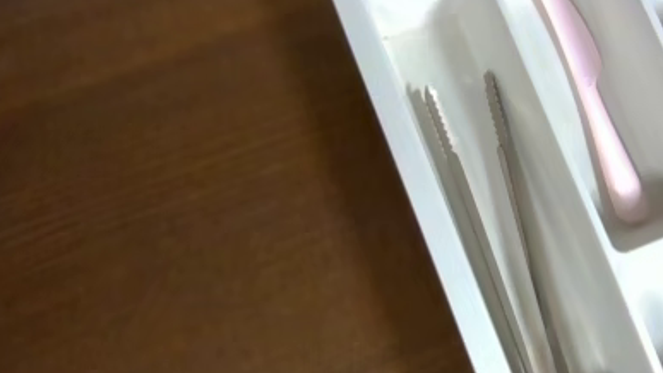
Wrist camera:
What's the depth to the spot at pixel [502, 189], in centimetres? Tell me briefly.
Measured from the camera, the spot at pixel [502, 189] is 34.6 cm away.

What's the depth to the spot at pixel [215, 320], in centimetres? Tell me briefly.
Measured from the camera, the spot at pixel [215, 320] is 35.5 cm away.

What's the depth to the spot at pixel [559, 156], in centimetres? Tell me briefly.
Measured from the camera, the spot at pixel [559, 156] is 30.7 cm away.

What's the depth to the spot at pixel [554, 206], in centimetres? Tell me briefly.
Measured from the camera, the spot at pixel [554, 206] is 32.5 cm away.

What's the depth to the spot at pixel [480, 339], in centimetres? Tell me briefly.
Measured from the camera, the spot at pixel [480, 339] is 28.6 cm away.

